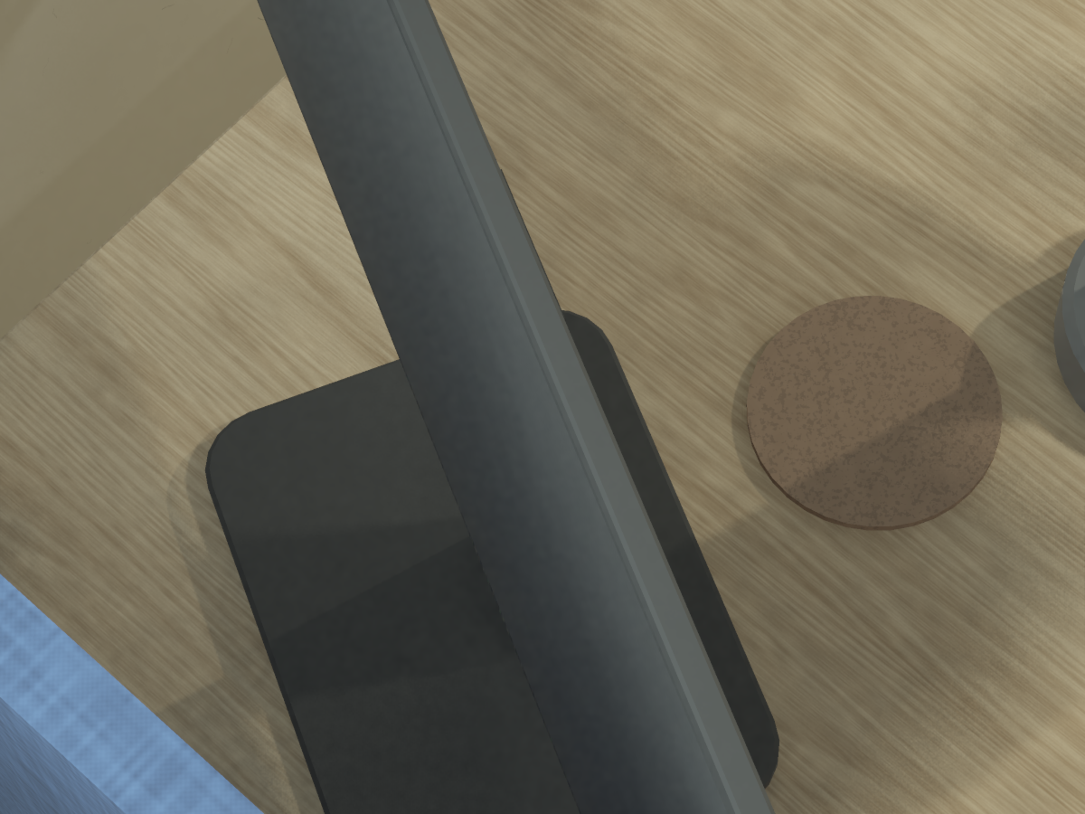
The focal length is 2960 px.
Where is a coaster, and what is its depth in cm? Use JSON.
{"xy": [873, 412], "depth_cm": 117.0}
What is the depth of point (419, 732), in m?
1.115
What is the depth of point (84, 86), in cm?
133.0
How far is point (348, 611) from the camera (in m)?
1.136
